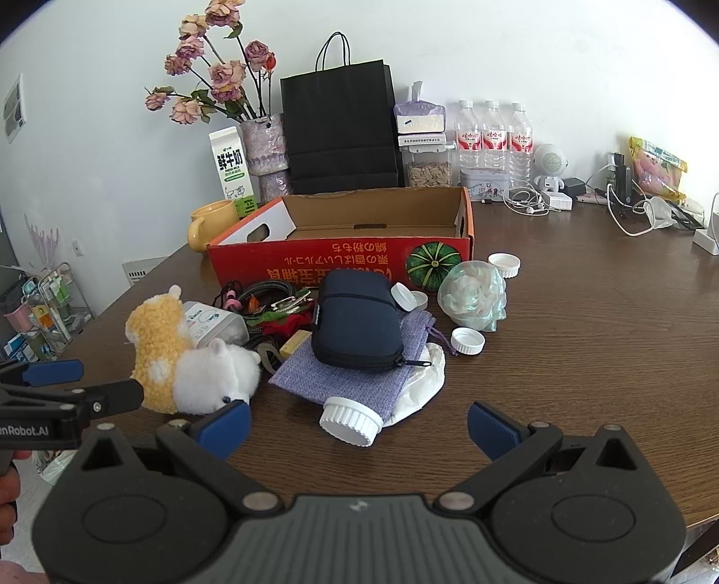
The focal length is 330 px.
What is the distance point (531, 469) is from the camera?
6.6cm

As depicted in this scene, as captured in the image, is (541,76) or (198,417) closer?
(198,417)

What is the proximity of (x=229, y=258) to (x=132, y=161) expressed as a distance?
96.9 centimetres

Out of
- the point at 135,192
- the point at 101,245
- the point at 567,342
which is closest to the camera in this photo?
the point at 567,342

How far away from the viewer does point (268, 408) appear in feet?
0.857

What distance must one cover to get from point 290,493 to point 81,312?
2076 mm

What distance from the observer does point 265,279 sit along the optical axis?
1.342 feet

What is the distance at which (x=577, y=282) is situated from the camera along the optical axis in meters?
0.358

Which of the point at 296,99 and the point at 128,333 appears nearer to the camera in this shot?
the point at 128,333

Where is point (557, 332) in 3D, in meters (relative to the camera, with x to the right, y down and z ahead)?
(0.193, 0.008, 0.289)

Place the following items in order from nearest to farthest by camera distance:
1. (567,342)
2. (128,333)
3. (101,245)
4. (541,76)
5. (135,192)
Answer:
(128,333)
(567,342)
(541,76)
(135,192)
(101,245)

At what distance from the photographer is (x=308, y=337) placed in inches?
11.38

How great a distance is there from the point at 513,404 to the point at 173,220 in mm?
1189

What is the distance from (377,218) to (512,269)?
26.6 centimetres

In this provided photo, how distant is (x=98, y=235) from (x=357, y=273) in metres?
1.475

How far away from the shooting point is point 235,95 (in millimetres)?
580

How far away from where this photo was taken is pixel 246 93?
0.668 m

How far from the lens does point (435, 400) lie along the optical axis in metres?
0.247

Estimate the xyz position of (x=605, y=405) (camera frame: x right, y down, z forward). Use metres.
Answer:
(0.196, 0.065, 0.209)

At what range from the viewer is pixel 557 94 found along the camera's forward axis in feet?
1.818

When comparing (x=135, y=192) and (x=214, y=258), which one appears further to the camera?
(x=135, y=192)

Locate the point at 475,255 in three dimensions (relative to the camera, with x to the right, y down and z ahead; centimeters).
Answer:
(16.0, -9.6, 44.2)

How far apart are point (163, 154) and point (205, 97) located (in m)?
0.363
